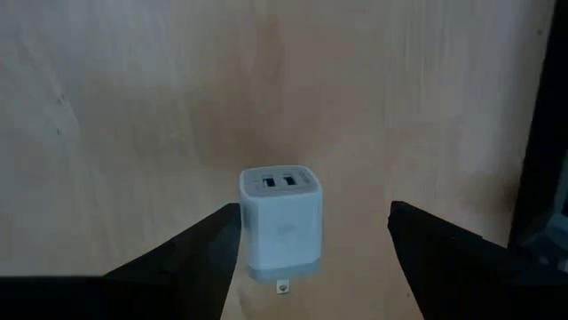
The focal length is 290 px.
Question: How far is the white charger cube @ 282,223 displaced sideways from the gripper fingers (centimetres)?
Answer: left by 1.2

